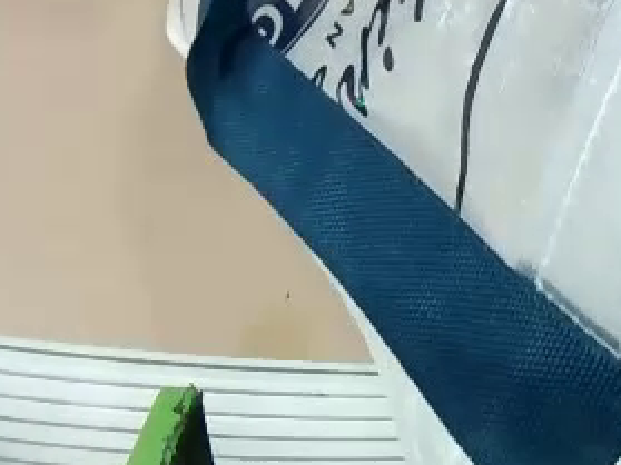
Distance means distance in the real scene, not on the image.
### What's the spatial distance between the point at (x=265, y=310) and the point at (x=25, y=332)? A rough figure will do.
~15 cm

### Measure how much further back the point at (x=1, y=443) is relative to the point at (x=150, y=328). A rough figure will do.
~29 cm

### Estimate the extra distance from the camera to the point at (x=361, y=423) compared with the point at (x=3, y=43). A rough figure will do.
~41 cm

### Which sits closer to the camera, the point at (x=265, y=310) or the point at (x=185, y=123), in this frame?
the point at (x=185, y=123)

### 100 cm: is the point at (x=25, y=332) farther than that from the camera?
nope

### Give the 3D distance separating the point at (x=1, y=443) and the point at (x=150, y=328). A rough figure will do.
~40 cm

